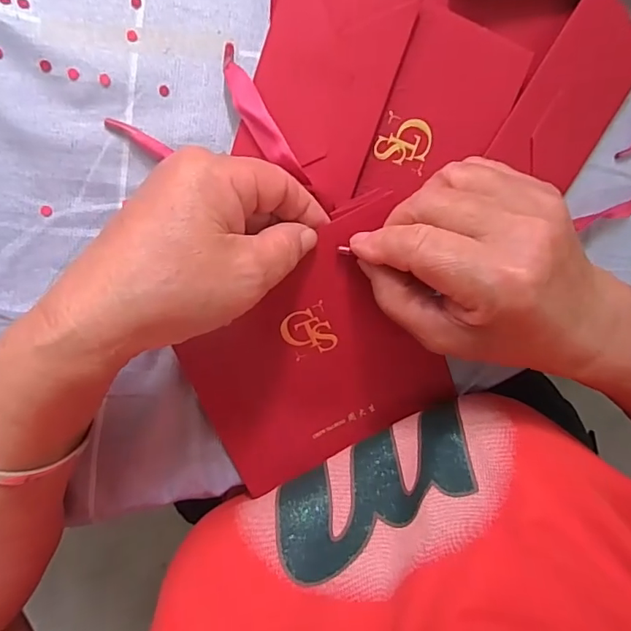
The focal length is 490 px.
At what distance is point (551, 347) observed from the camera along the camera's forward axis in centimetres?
22.1

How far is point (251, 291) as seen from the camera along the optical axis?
0.193m

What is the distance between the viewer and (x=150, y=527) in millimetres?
426

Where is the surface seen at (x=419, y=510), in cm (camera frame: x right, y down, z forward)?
(5.1, 9.5, 24.0)

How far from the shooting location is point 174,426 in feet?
0.900

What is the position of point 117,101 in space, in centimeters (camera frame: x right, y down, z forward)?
(-10.3, -11.2, 25.8)

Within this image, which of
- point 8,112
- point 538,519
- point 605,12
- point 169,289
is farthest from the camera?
point 605,12

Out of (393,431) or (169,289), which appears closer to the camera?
(169,289)

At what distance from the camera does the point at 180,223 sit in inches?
7.07

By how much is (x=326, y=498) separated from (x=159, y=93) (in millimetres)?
235

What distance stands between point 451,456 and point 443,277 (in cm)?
10.7

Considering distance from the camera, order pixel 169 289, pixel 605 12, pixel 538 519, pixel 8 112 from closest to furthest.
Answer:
pixel 169 289 → pixel 538 519 → pixel 8 112 → pixel 605 12

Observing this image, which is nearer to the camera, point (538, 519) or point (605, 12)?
point (538, 519)

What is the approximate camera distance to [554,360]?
0.227 m

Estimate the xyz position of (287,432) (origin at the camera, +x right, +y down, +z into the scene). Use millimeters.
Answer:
(-17, 69, 290)

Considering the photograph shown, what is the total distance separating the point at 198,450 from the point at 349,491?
0.089 meters

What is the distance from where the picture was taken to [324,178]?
268mm

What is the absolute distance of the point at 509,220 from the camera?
0.196m

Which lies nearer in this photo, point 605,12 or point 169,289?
point 169,289

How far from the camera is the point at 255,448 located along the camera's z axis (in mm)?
287

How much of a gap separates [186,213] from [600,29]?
0.877 ft

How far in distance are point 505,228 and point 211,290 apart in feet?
0.385

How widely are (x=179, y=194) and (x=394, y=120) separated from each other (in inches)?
5.58
